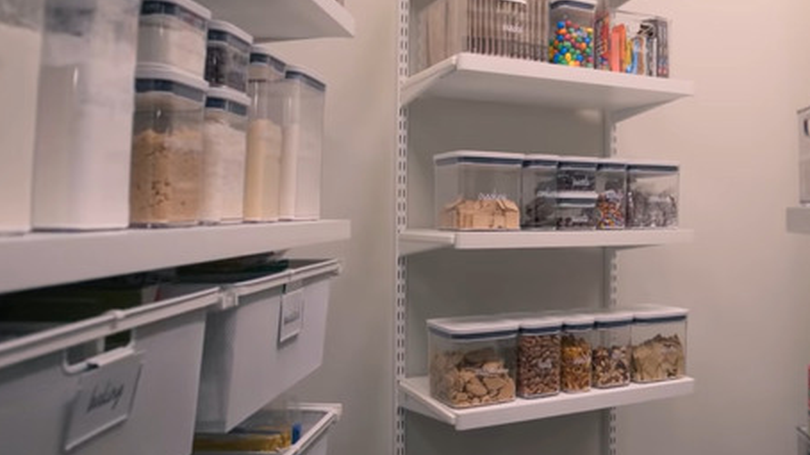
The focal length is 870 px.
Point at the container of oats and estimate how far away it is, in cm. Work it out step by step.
Position in the image: (166, 147)
Edges: (165, 225), (168, 66)
Size in pixels = √((168 - 165)² + (225 - 66)²) = 159 px
True size ≈ 15.3 cm
Distance = focal length · true size / size in pixels = 870 · 15.3 / 159 = 83.7 cm
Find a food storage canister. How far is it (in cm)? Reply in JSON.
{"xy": [86, 90], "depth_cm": 71.5}
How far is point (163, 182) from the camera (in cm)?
82.8
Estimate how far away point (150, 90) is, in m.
0.824
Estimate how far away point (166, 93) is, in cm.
83.2
